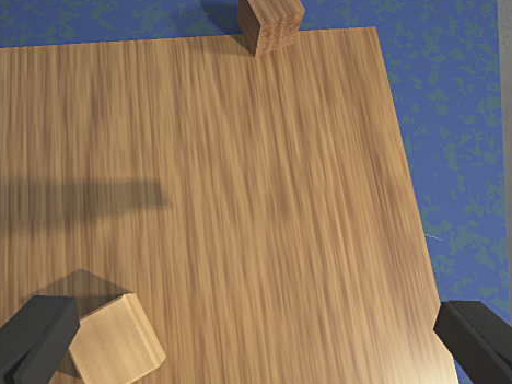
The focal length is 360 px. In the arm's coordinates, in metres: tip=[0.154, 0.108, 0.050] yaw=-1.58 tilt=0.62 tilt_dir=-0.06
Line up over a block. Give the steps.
Block: pixel (115, 347)
Where the gripper would land, going straight down: (237, 301)
Gap right in the picture ≈ -0.057 m
Gap up in the picture ≈ -0.020 m
Picture right, in the arm's axes = (cos(yaw), sin(yaw)) = (cos(-1.58), sin(-1.58)) = (-0.009, -1.000)
Picture up, in the arm's axes = (-sin(yaw), cos(yaw)) = (1.000, -0.009)
Move = gap right × picture right + gap up × picture up = -0.057 × (-0.009, -1.000) + (-0.020) × (1.000, -0.009) = (-0.019, 0.057) m
Goal = tip + move = (0.154, 0.108) + (-0.019, 0.057) = (0.135, 0.165) m
Distance to move = √((-0.019)² + 0.057²) = 0.060 m
Lined up to begin with (within 0.02 m)? 0.060 ≥ 0.02, so no
